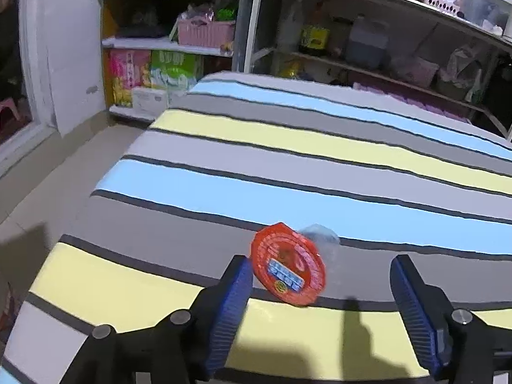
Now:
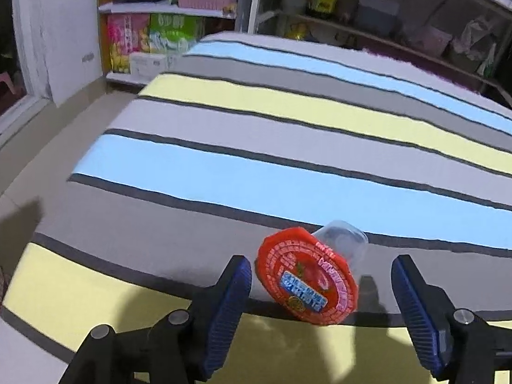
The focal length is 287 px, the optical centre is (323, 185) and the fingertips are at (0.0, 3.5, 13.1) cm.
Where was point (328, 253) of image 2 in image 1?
[302, 240]
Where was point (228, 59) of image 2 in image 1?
[226, 97]
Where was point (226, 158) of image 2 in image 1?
[226, 180]
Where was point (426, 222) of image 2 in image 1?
[396, 229]
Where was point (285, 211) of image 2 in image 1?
[274, 220]
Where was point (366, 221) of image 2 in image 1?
[342, 227]
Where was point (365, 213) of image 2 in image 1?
[341, 221]
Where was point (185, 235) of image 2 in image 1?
[193, 238]
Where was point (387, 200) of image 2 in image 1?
[362, 211]
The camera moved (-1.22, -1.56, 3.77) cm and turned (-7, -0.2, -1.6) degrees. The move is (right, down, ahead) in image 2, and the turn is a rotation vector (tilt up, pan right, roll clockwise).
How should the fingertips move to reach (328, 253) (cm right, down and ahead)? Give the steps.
Same point in image 1: (302, 240)
Lens distortion: small
With the camera's turn undone = (302, 240) rotated by (7, 0.2, 1.6) degrees = (302, 204)
Shift in y = 204 − 253 = -49 px
Pixels from centre = 204 − 185 = 19 px
Depth = (focal length × move down − pixels from centre × move ahead) / shift = (287 × (-1.56) − 19 × 3.77) / (-49) = (-447.72 − 71.63) / (-49) = -519.35 / (-49) = 10.6 cm
Right of the camera = (x − centre x) × depth / focal length = (328 − 323) × 10.6 / 287 = 0.2 cm
Down from the camera = (y − centre y) × depth / focal length = (253 − 185) × 10.6 / 287 = 2.5 cm
Offset = (right, down, depth) − fingertips = (0.2, 2.5, 10.6) − (0.0, 3.5, 13.1) = (0.2, -1.0, -2.5) cm
Between the fingers? maybe
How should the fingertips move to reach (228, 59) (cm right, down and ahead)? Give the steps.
Same point in image 1: (226, 97)
Lens distortion: too large to triangulate
Depth ≈ 28.9 cm
Right of the camera ≈ -10.8 cm
Down from the camera ≈ -14.2 cm
Offset = (right, down, depth) − fingertips = (-10.8, -14.2, 28.9) − (0.0, 3.5, 13.1) = (-10.8, -17.7, 15.8) cm
Between the fingers? no
